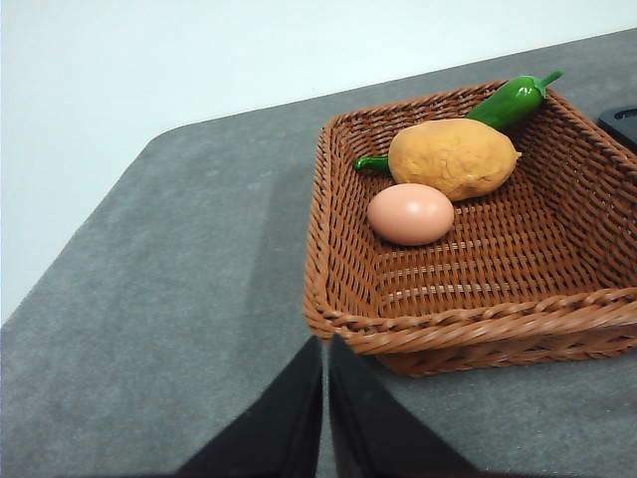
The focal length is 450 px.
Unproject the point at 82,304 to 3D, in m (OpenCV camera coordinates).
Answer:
(-0.198, 0.053, 0.369)

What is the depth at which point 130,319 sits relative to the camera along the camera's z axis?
33.9 centimetres

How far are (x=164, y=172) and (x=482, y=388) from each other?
47.3 centimetres

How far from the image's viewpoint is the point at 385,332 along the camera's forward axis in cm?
19.5

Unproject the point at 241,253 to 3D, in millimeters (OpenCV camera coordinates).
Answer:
(-72, 12, 382)

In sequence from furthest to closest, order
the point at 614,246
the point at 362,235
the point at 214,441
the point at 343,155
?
the point at 343,155 > the point at 362,235 > the point at 614,246 > the point at 214,441

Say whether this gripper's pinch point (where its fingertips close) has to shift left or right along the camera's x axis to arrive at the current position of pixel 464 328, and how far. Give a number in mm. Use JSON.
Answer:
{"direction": "right", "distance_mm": 56}

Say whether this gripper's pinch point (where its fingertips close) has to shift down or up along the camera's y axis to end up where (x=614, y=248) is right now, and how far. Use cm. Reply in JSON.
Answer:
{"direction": "up", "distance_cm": 2.5}

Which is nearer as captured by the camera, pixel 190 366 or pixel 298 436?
pixel 298 436

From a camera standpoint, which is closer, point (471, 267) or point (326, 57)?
point (471, 267)

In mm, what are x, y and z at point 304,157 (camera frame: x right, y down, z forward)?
(-25, -94, 521)

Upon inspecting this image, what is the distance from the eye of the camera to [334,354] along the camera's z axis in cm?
10.9

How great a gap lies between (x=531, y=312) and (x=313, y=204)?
0.512ft

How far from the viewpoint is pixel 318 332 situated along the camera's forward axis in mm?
204

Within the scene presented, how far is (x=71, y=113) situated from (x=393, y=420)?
30.85 inches

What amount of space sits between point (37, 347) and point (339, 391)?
32.6cm

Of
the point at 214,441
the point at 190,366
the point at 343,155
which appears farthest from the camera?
the point at 343,155

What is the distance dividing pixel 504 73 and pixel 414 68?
132 mm

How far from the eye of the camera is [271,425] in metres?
0.079

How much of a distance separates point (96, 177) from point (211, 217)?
16.98 inches

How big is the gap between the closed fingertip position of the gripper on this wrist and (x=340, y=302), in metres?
0.114

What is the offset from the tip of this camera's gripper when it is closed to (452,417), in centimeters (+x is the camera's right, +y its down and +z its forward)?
(6.1, 5.8, 9.9)

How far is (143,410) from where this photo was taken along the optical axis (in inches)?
10.45

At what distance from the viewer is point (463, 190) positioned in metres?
0.330

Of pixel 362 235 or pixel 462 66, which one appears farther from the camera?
pixel 462 66

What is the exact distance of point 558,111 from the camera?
1.113ft

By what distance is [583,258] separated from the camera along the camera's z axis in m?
0.279
